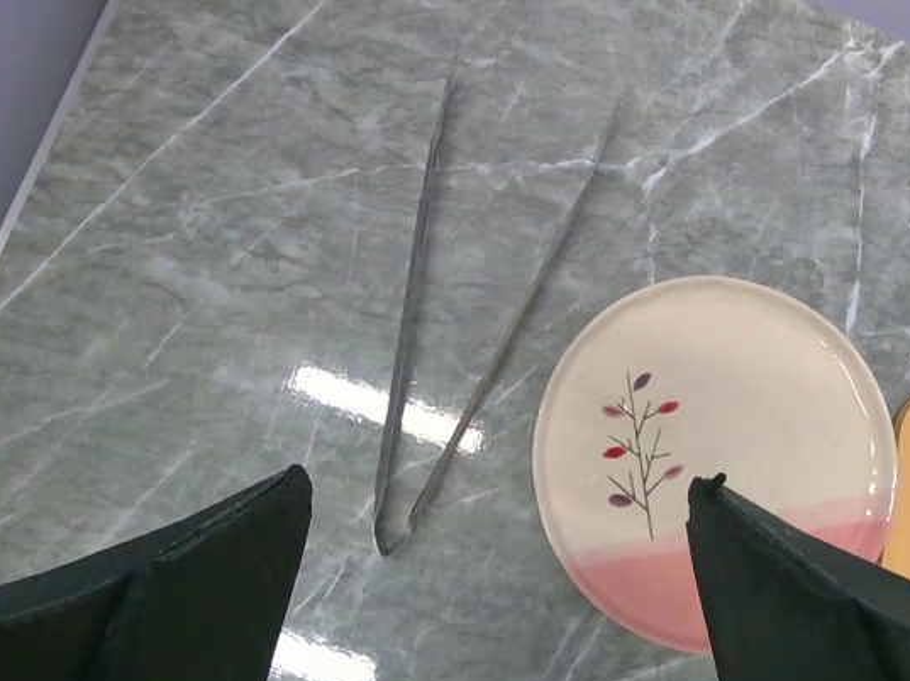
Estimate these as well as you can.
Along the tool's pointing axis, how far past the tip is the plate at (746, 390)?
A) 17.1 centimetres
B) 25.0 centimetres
A
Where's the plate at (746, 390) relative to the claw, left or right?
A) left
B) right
B
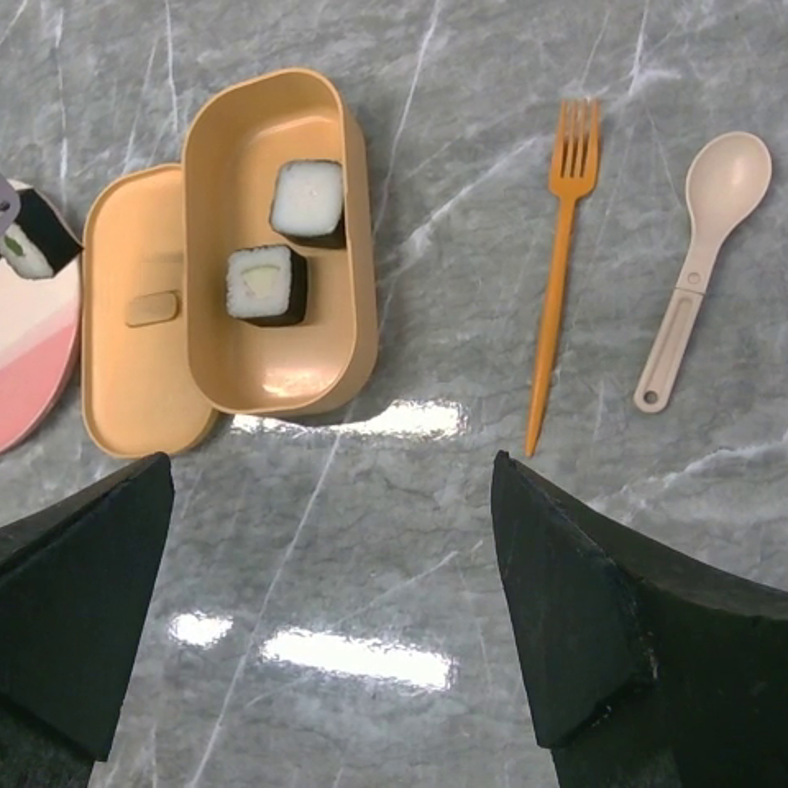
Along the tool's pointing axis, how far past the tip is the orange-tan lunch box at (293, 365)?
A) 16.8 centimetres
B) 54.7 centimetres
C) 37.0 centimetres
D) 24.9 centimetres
A
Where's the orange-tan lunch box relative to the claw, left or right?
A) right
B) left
B
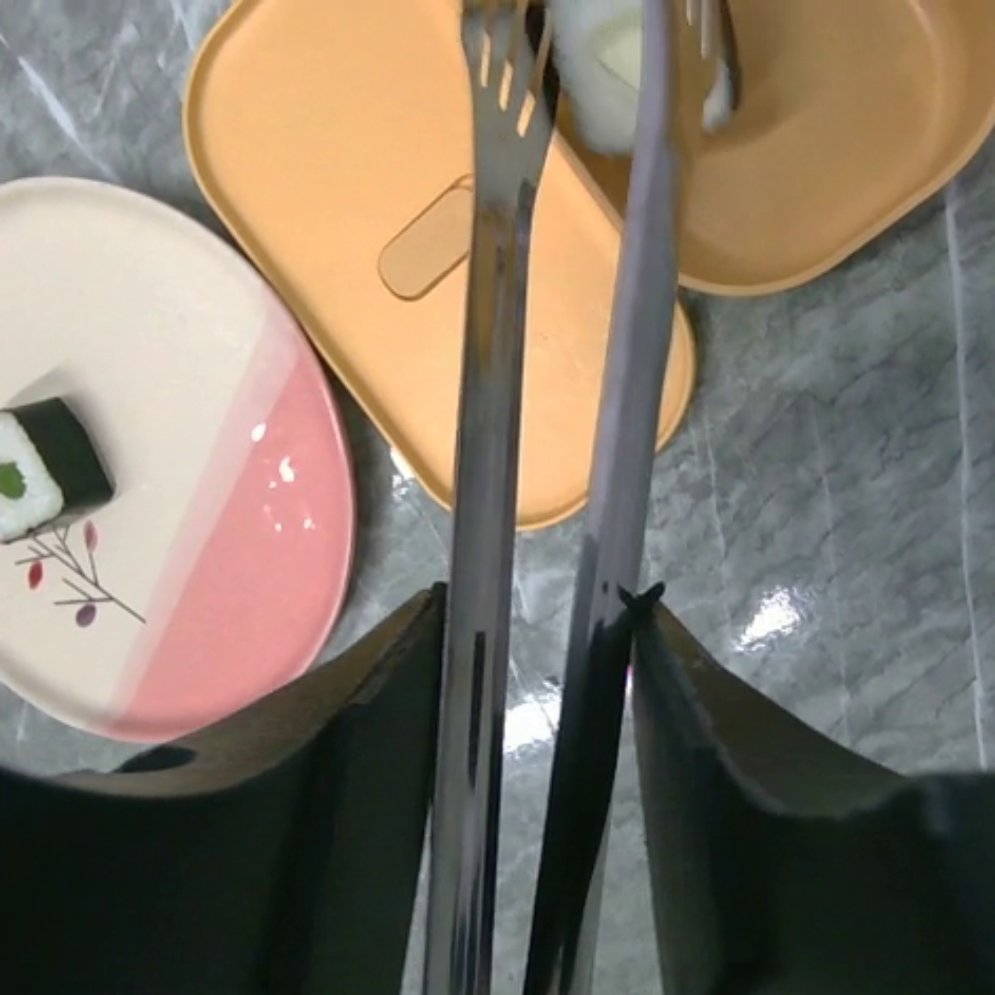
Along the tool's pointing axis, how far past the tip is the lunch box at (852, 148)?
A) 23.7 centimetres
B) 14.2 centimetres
B
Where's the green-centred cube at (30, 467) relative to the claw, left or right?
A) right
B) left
B
